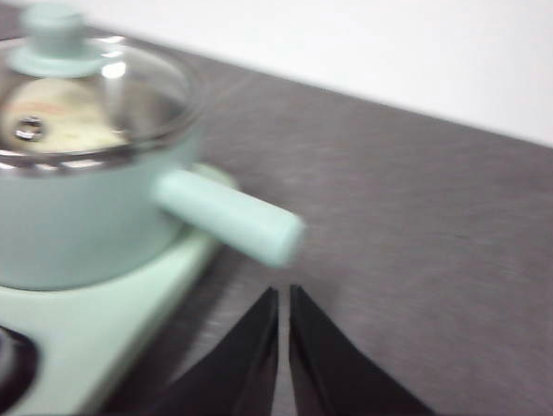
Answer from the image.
From the lens, the spot at pixel (441,246) is about 41.7 centimeters away.
The spot at pixel (304,19) has a depth from the camera of 65.3 centimeters.
The photo places the spot at pixel (15,212) at a depth of 20.9 centimeters.
The spot at pixel (470,380) appears at a camera distance of 30.3 centimeters.
Comparing the spot at pixel (413,254) with the spot at pixel (199,334), the nearer to the camera is the spot at pixel (199,334).
Seen from the camera, the spot at pixel (289,228) lies at a depth of 21.7 centimeters.
